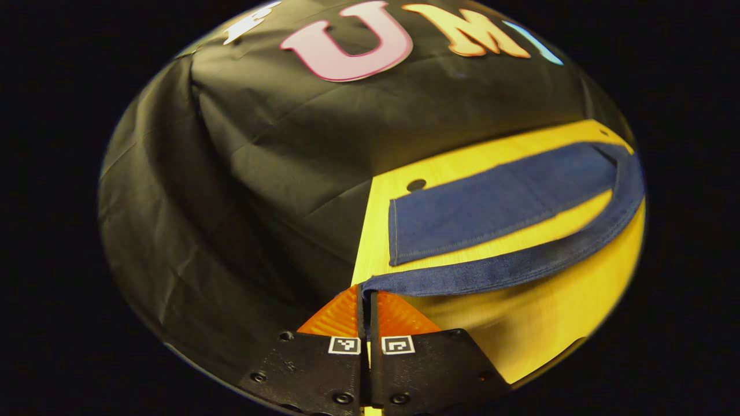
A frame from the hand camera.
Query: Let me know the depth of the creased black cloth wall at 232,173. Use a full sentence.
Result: The creased black cloth wall at 232,173 appears at a camera distance of 373 mm.
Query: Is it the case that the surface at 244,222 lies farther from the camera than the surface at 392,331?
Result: yes
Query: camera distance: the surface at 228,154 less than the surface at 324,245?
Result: yes
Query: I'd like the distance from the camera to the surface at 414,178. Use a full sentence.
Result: The image puts the surface at 414,178 at a depth of 312 mm.
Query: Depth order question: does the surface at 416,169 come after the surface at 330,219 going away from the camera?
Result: no
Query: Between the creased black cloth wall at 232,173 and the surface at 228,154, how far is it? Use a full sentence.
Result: The segment joining the surface at 228,154 and the creased black cloth wall at 232,173 has a length of 61 mm.
